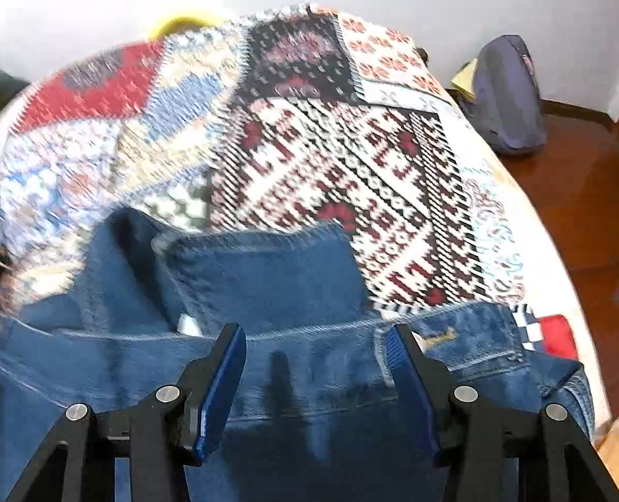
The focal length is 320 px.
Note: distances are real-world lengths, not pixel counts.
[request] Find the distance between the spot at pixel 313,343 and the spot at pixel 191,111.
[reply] 32.4 cm
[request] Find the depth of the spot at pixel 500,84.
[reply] 89.6 cm
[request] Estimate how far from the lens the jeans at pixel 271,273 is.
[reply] 18.0 cm
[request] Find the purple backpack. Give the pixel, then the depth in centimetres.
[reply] 506,101, 90.6 cm
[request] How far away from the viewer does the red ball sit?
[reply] I don't see a red ball.
